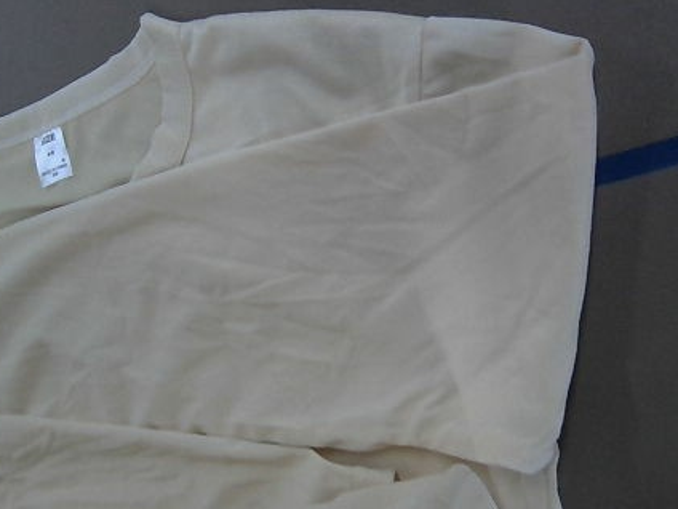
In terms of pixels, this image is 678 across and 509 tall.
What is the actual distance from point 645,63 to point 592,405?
13.1cm

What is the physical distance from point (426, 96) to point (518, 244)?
0.223 feet

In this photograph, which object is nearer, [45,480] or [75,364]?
[75,364]

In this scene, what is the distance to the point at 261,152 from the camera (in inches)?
12.76

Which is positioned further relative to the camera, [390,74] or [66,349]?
[66,349]

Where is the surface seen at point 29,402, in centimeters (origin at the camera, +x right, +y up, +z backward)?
(-16.4, -7.9, -40.3)

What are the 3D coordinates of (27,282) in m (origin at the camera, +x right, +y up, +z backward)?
(-0.160, -0.015, -0.393)

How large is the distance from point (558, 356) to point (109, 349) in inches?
8.69

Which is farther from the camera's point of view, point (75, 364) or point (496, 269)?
point (75, 364)

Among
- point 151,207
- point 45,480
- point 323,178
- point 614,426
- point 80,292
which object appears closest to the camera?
point 614,426

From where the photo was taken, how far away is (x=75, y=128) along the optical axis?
370 millimetres

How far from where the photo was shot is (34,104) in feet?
1.246

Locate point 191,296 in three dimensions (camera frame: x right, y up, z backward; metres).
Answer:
(-0.069, -0.020, -0.353)

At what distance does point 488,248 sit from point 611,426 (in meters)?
0.084

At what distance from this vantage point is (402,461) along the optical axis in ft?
1.043

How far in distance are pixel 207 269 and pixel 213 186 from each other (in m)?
0.039

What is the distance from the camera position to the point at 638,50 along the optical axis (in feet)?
0.857

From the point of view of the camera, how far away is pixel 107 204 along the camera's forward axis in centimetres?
36.1

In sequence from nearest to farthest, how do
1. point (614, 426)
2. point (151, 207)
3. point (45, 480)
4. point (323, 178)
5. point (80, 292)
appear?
point (614, 426), point (323, 178), point (151, 207), point (80, 292), point (45, 480)

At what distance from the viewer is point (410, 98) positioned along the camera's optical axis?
0.292 m

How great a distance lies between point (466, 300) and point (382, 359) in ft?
0.152

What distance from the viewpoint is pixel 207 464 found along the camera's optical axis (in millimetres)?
361

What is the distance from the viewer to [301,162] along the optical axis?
31.7 centimetres
